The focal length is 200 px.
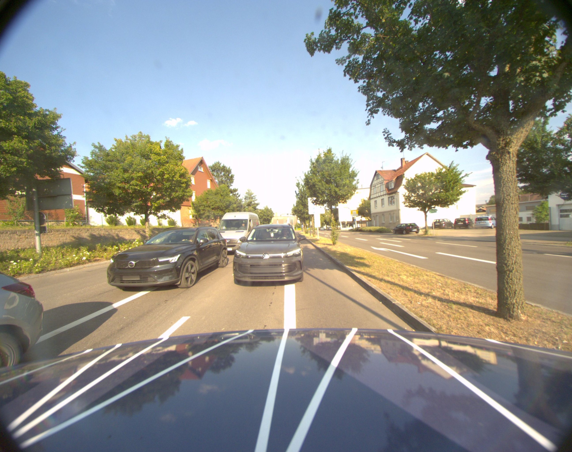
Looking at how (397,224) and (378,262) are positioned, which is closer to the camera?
(378,262)

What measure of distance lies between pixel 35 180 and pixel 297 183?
20.3 metres

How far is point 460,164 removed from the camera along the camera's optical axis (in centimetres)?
2001

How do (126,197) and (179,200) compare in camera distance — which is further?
(179,200)

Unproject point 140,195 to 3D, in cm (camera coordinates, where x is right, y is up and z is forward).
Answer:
(-1049, 234, 1442)

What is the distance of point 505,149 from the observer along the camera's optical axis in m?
2.45

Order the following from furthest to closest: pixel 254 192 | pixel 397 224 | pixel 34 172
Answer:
1. pixel 254 192
2. pixel 397 224
3. pixel 34 172

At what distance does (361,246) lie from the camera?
47.5 ft

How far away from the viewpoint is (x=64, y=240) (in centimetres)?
1647

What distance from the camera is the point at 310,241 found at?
19.1 meters

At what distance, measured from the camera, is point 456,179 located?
19.4m

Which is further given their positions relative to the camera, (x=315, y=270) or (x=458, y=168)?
(x=458, y=168)

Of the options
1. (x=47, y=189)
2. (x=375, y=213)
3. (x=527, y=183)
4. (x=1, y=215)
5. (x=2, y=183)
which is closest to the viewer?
(x=2, y=183)

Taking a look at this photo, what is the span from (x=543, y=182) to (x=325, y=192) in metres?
12.6

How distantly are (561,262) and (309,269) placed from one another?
9.15m

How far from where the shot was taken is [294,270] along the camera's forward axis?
4815 mm

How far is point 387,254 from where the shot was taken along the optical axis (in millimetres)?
10594

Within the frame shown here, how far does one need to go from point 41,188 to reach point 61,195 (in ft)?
2.74

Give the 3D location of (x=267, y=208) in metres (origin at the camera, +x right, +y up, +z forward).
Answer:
(-5.08, 5.00, 51.15)

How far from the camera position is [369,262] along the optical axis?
7.77 meters

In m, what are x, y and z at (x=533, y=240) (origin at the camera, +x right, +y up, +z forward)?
(17.17, -0.82, 13.97)

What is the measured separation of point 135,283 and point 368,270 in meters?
6.48

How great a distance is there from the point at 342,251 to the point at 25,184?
14.5 metres
